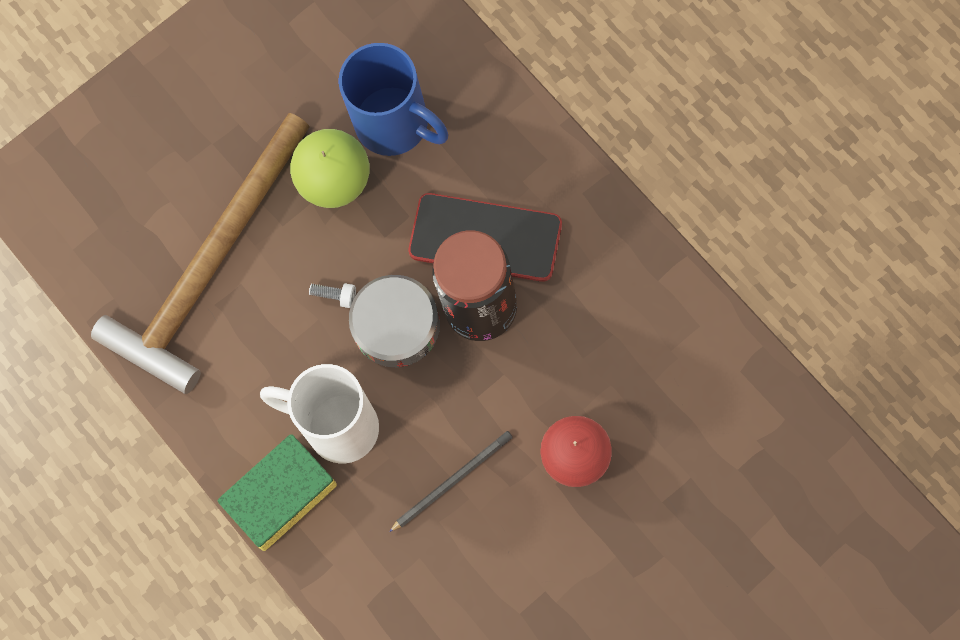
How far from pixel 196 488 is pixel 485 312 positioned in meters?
0.936

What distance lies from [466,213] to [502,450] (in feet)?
0.778

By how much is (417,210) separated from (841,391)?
0.878m

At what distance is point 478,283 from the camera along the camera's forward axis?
5.585 ft

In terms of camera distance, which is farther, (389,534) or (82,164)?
(82,164)

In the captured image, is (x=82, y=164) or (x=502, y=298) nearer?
(x=502, y=298)

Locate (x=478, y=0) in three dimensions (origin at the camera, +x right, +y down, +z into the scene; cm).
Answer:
(-0.2, -45.6, 271.9)

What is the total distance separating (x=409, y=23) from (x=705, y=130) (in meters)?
0.809

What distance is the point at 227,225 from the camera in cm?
185.9

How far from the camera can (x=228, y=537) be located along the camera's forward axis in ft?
8.328

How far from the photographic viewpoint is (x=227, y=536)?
2539 mm

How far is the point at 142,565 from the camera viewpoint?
2.537m

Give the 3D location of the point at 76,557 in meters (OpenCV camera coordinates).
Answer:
(-0.539, 0.317, 2.546)

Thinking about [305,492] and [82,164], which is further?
[82,164]

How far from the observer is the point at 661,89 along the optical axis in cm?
266.3

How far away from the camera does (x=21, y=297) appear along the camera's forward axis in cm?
265.1

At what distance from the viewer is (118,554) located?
2.543 meters

